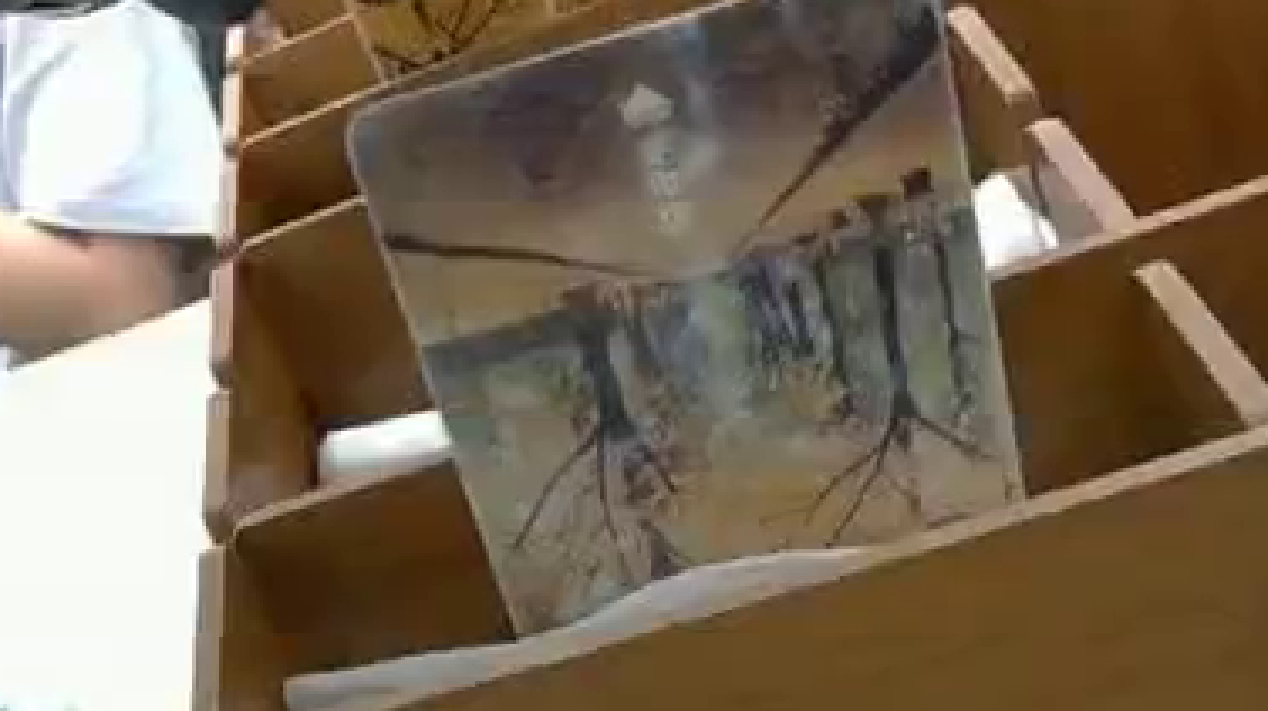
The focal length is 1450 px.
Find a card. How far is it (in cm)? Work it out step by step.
Position in the image: (672, 203)
Edges: (429, 379), (974, 222)
Apparent size = √((974 - 429)² + (379 - 222)²) = 567 px
Actual size ≈ 4.9 cm
Depth = focal length × actual size / apparent size = 1450 × 4.9 / 567 = 12.5 cm
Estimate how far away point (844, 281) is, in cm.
12.7
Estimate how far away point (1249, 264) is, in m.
0.13
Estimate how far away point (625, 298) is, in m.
0.13
